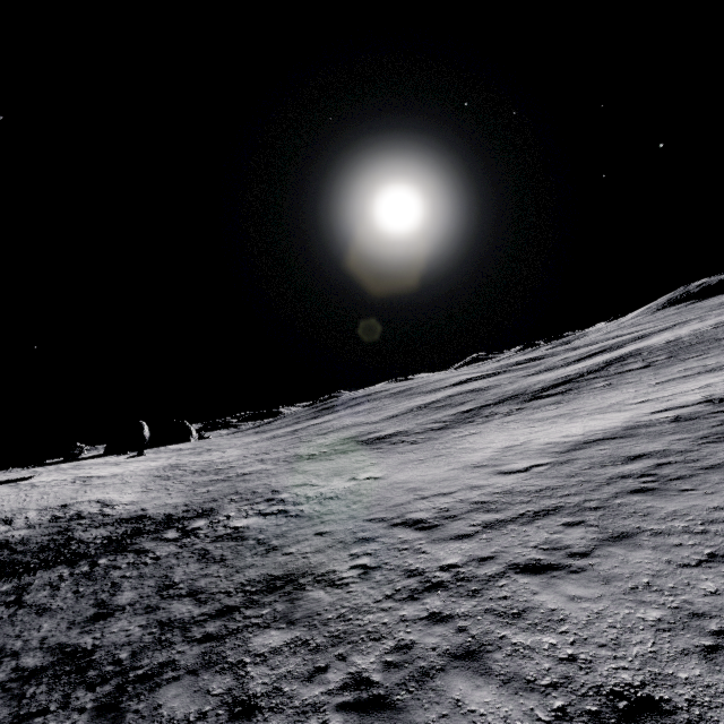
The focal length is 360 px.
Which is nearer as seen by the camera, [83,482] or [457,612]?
[457,612]

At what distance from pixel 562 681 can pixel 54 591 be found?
62.3ft

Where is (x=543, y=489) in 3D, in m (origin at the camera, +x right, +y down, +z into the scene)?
(5.59, 3.92, 11.14)

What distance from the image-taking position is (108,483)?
35562 millimetres

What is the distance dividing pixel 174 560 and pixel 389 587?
10.8 metres

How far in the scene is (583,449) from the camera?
13820 mm

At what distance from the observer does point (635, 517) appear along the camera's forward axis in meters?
8.08

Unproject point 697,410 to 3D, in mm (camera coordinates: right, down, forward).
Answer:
(13428, 1925, 14492)

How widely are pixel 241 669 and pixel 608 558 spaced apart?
7500 millimetres

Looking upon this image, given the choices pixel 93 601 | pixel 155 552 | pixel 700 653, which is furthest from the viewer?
pixel 155 552

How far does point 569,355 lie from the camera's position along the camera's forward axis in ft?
184

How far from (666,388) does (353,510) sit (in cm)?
1788

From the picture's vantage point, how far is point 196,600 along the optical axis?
1089cm

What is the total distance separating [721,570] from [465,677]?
4453 millimetres

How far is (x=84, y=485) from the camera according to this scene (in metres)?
35.6

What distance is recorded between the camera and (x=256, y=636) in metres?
8.13

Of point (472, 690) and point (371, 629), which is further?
point (371, 629)

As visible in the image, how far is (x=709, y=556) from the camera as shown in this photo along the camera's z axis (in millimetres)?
6207

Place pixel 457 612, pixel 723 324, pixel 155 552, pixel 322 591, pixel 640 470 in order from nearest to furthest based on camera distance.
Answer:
pixel 457 612
pixel 322 591
pixel 640 470
pixel 155 552
pixel 723 324

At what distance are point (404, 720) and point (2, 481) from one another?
64070mm

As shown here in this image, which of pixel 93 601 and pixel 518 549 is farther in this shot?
pixel 93 601

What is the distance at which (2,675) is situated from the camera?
9.87 m

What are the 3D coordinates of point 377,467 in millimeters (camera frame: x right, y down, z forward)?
(889, 6159, 21078)
